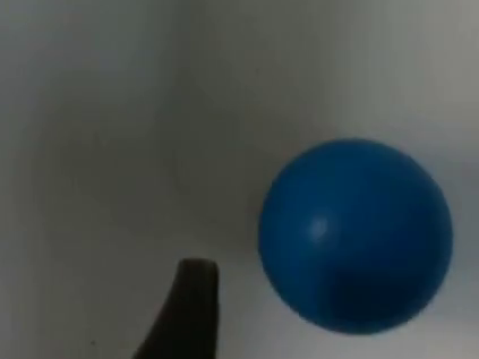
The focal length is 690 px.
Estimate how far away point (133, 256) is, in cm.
18.7
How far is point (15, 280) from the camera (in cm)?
18.8
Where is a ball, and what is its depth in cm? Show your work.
Pixel: (357, 233)
Endpoints: (260, 214), (450, 258)
Size in pixels = sqrt((450 - 260)**2 + (258 - 214)**2) = 195 px
True size ~ 4.3 cm
Distance = focal length * true size / size in pixels = 690 * 4.3 / 195 = 15.2 cm
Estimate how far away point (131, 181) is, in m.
0.185
